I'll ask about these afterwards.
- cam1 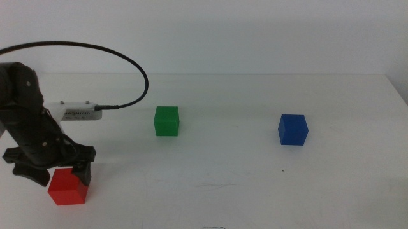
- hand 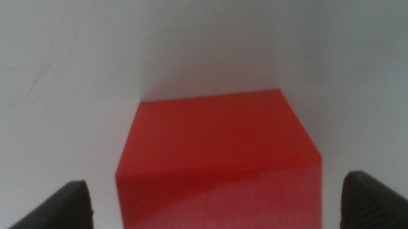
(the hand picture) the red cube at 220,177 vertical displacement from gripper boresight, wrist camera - up 2 centimeters
